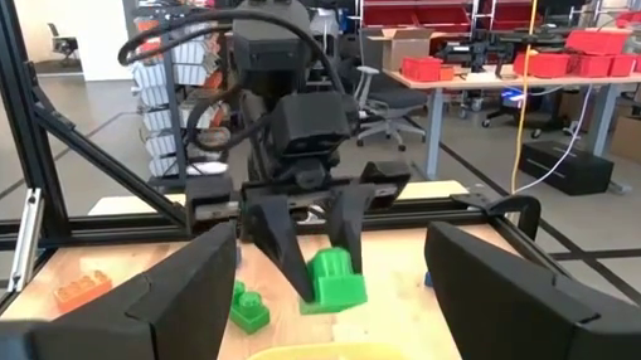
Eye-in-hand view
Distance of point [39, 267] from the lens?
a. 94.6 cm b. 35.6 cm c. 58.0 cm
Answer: c
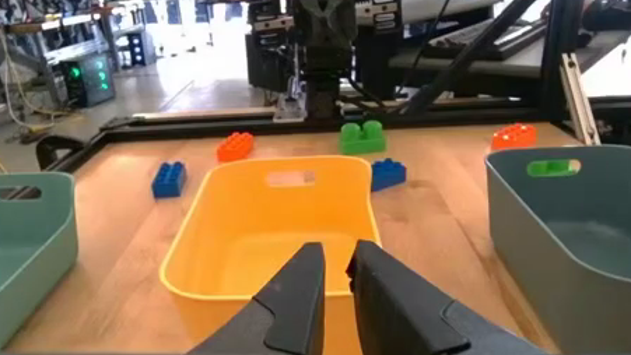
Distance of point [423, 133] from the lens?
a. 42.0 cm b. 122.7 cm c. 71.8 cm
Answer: c
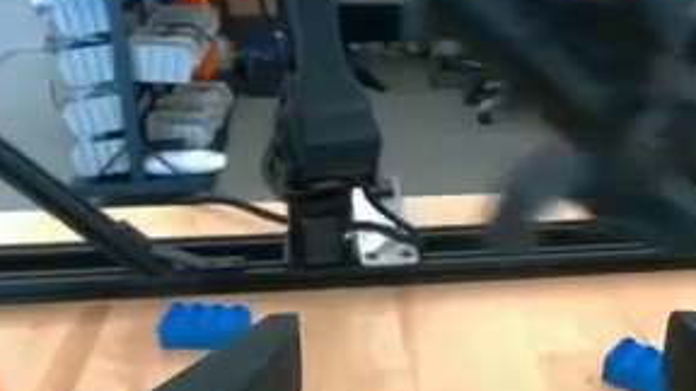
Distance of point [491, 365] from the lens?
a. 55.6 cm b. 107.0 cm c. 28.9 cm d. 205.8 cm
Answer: a
